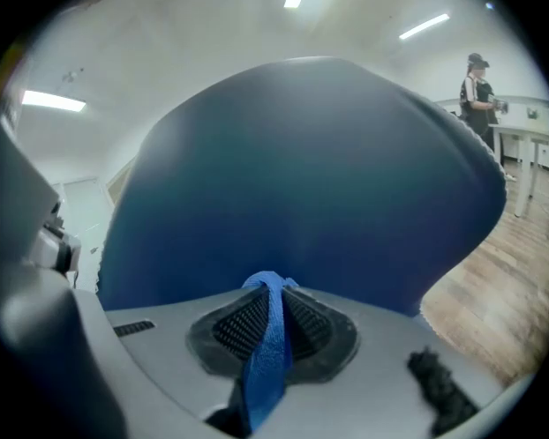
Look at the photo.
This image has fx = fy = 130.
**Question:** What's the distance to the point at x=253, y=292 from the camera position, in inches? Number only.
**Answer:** 3.6

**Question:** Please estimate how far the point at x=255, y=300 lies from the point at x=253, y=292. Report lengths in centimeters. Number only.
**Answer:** 0.7

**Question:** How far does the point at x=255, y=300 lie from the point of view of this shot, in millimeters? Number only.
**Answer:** 85

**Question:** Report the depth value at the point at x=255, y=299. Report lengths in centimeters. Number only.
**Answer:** 8.5

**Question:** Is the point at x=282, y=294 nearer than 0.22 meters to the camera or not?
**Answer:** Yes

